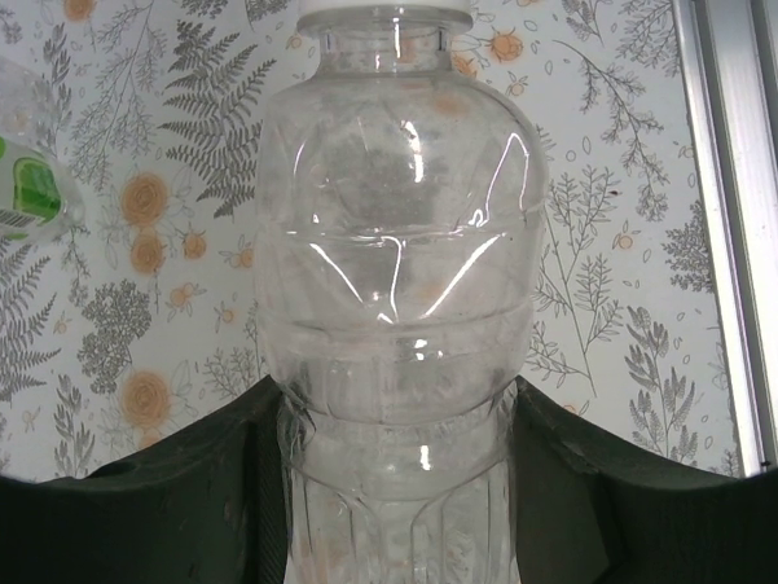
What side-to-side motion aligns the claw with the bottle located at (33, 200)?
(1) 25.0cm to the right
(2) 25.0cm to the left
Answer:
2
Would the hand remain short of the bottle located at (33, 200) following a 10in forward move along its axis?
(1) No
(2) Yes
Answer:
1
